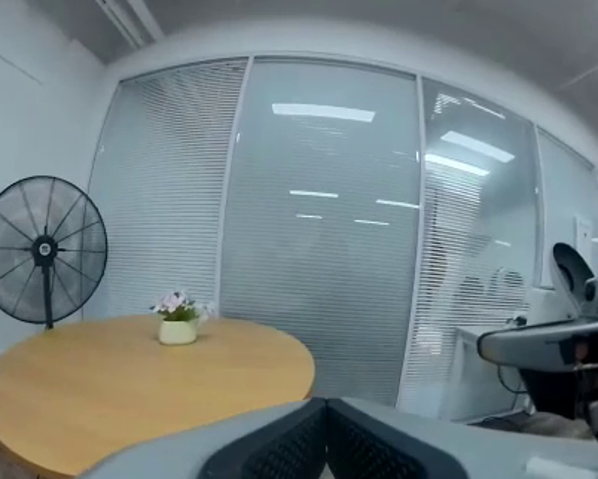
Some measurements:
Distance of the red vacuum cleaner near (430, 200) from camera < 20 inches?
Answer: I can't answer that: there isn't a red vacuum cleaner in the photo.
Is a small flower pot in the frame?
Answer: Yes.
